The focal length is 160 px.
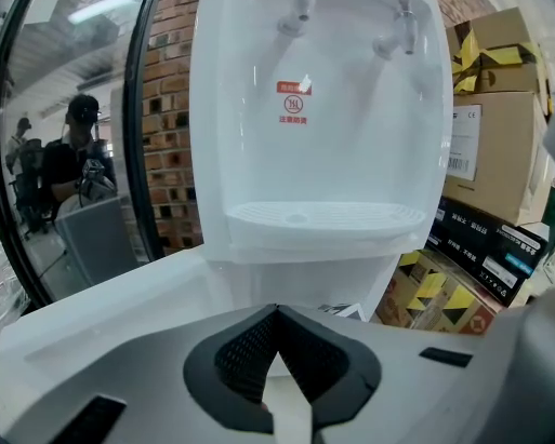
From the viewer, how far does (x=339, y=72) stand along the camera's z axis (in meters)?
0.122

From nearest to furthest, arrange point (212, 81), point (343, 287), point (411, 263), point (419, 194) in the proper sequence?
1. point (212, 81)
2. point (419, 194)
3. point (343, 287)
4. point (411, 263)

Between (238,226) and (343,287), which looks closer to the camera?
(238,226)

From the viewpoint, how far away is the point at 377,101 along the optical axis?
13.4 centimetres

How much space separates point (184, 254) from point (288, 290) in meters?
0.151

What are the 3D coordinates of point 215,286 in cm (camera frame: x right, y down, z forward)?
(-7.7, 8.2, 19.1)

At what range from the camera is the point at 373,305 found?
0.893 feet

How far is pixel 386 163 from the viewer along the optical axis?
0.530 ft

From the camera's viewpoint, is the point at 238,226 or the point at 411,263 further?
the point at 411,263

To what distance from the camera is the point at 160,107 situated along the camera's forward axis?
14.80 inches

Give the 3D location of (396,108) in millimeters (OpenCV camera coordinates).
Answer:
(134, -129, 137)

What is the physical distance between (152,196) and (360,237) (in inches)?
24.84

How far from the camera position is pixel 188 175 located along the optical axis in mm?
473

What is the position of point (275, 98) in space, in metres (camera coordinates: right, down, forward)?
(-0.002, -0.116, 0.132)

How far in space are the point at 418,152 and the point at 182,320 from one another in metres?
0.350

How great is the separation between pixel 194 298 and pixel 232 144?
17.4 centimetres

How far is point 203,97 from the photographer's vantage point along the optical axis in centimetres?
10.7

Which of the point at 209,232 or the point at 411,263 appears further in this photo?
the point at 411,263

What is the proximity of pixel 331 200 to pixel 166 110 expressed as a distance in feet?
1.804

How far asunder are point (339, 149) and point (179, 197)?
0.524 metres

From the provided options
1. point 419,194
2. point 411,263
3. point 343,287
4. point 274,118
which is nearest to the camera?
point 274,118

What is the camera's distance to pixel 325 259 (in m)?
0.165

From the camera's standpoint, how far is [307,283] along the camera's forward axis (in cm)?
23.1
